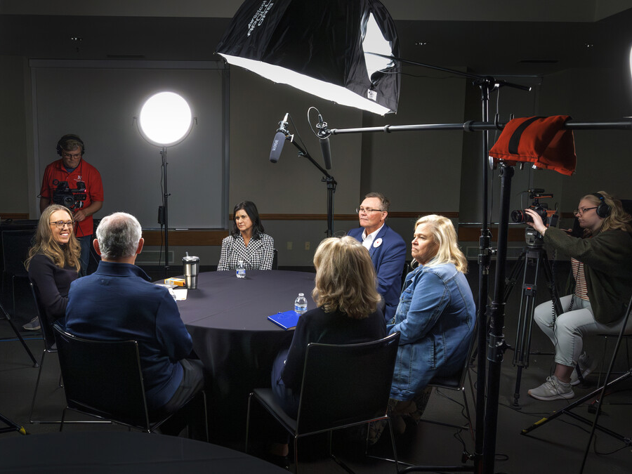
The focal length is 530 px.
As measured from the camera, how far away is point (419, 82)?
6.73 metres

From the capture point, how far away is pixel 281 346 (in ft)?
7.35

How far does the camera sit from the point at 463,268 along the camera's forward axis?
2488 millimetres

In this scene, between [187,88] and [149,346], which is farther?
[187,88]

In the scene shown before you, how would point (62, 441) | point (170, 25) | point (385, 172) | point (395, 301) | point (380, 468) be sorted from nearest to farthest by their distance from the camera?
point (62, 441)
point (380, 468)
point (395, 301)
point (170, 25)
point (385, 172)

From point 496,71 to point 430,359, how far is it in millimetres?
5682

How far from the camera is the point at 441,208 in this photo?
701 centimetres

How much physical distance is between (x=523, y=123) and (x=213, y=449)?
1078mm

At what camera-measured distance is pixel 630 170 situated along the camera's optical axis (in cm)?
733

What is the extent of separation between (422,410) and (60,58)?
5.72 meters

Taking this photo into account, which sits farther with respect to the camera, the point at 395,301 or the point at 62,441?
the point at 395,301

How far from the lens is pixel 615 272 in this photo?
288 cm

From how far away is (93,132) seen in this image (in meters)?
6.18

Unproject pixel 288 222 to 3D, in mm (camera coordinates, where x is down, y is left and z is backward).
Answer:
(-185, 342, -6577)

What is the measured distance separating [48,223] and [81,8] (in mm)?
2304

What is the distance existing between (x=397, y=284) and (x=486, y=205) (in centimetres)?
151

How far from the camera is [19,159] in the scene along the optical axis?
614 cm

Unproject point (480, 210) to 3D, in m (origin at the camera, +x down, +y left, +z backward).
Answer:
(-0.36, -2.19, -7.12)

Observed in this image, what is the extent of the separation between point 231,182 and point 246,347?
174 inches

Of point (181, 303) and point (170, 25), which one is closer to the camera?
point (181, 303)

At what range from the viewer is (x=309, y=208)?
6.61 metres

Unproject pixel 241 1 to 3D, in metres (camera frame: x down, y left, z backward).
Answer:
(-2.03, 0.65, -4.52)

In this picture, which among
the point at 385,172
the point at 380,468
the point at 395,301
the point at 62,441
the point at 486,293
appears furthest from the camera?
the point at 385,172
